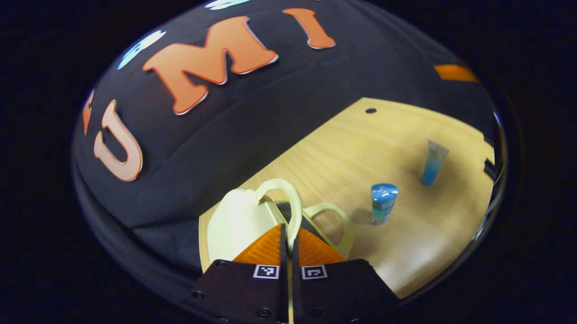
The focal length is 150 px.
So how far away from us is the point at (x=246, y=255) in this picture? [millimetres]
Approximately 80 mm.
